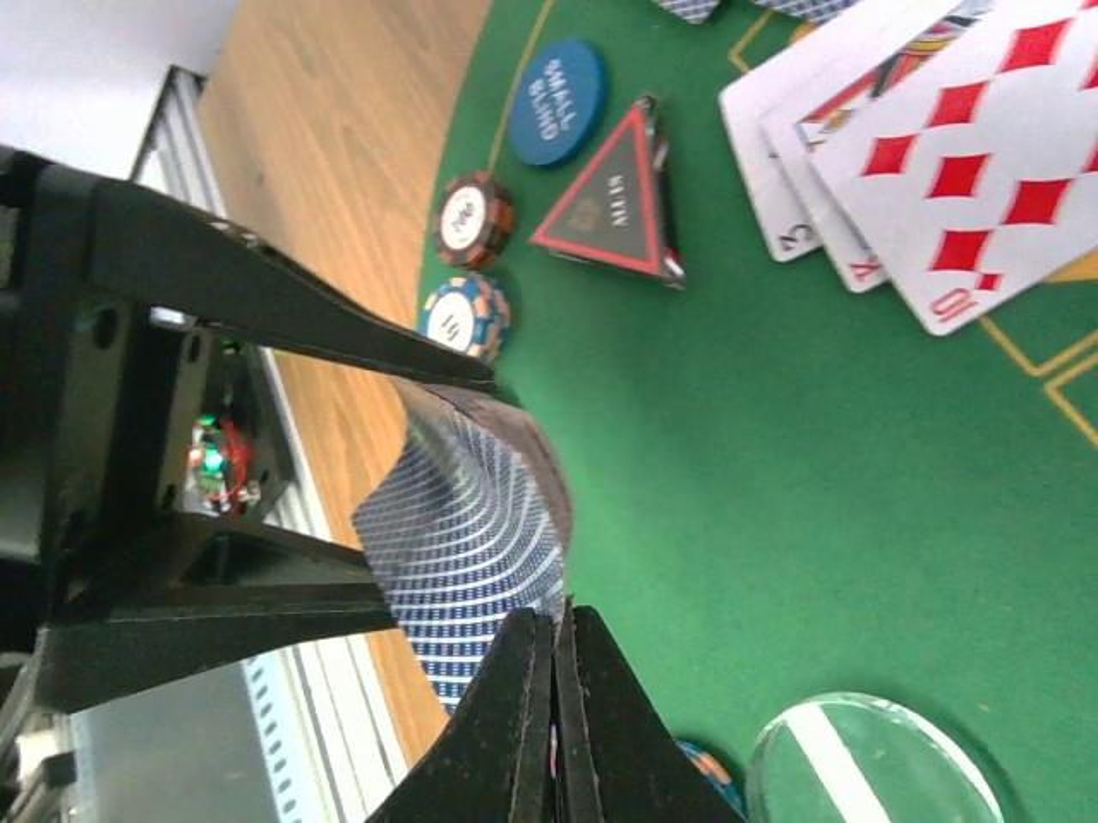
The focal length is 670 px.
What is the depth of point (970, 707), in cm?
15.9
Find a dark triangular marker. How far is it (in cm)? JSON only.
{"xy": [611, 218], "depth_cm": 22.7}
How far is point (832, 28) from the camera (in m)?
0.189
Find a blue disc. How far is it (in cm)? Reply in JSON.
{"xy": [558, 103], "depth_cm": 25.5}
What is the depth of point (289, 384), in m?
0.403
